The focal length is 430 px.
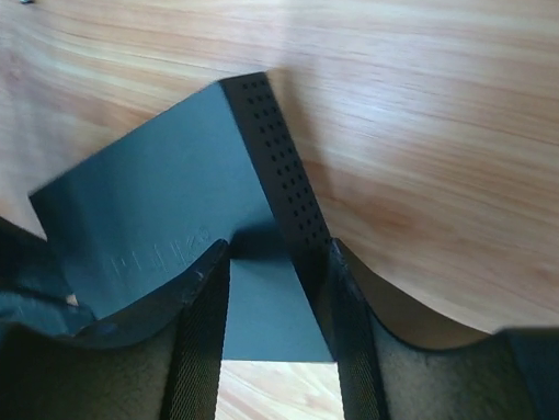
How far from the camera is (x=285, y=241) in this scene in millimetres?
133

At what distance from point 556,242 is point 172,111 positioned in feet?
0.398

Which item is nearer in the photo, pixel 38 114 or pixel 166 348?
pixel 166 348

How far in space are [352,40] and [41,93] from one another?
18.8 cm

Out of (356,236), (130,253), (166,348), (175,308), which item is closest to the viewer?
(166,348)

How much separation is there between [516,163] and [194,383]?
0.098 m

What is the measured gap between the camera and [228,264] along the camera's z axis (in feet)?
0.455

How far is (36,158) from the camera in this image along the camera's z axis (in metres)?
0.259

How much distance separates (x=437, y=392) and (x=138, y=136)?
0.439 feet

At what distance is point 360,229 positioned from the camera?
14.7cm

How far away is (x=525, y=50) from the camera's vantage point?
4.04 inches

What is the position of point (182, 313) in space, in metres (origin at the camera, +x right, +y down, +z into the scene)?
(-0.020, 0.021, 0.087)

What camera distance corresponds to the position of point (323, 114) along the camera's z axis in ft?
0.459

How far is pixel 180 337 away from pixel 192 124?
8.0 centimetres

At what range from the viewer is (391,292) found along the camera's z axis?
0.099 metres

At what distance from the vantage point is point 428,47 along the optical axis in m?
0.115

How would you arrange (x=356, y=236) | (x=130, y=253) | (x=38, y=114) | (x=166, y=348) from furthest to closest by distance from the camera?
1. (x=38, y=114)
2. (x=130, y=253)
3. (x=356, y=236)
4. (x=166, y=348)

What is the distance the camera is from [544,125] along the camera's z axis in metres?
0.106

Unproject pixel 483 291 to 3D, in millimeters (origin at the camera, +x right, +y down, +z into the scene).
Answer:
(63, 25, 130)

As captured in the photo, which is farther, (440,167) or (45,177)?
(45,177)

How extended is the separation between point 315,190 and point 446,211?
4.5cm

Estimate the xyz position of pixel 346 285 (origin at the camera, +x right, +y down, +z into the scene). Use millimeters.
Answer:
(17, 19, 105)

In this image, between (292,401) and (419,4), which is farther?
(292,401)
